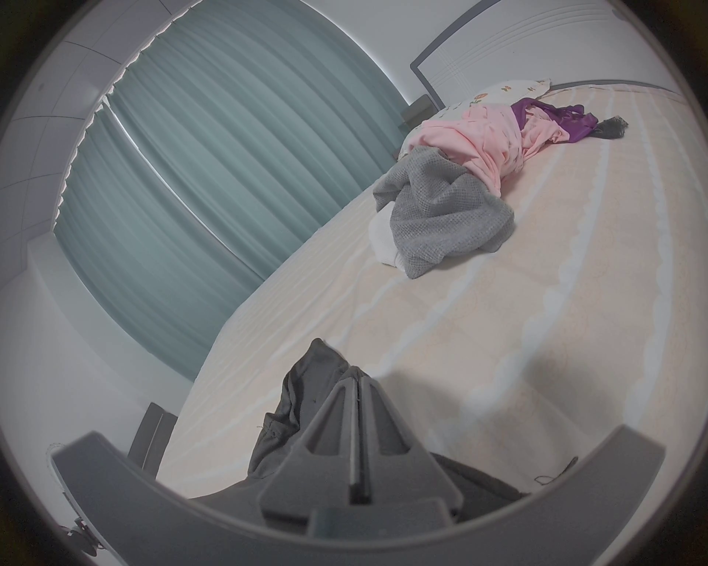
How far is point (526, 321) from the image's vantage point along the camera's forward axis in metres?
0.097

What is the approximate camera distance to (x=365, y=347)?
18.0 centimetres

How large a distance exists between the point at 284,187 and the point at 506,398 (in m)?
1.393

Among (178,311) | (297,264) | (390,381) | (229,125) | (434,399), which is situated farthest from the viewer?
(178,311)

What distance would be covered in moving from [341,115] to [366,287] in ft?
4.566

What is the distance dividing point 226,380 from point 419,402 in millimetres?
467

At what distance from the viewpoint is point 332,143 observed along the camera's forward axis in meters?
1.105

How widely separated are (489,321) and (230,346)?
719 mm

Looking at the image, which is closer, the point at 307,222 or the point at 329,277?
the point at 329,277

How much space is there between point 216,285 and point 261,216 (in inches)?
26.77

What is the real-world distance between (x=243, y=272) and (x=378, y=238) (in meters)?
1.374

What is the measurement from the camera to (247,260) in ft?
4.201

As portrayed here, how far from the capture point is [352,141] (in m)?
1.132

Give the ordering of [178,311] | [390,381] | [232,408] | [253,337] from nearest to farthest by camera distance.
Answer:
[390,381], [232,408], [253,337], [178,311]

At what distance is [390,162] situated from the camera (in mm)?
1270

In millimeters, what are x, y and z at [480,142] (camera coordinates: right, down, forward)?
(132, -146, 148)

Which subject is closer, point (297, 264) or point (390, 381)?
point (390, 381)

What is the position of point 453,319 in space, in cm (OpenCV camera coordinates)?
(7.9, 2.9, 13.9)

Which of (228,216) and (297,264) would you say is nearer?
(297,264)

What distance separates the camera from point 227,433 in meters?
0.217

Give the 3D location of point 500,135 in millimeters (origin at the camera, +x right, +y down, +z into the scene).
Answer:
(160, -161, 141)

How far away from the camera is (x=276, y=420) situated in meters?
0.152

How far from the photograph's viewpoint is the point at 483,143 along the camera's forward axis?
0.146 m
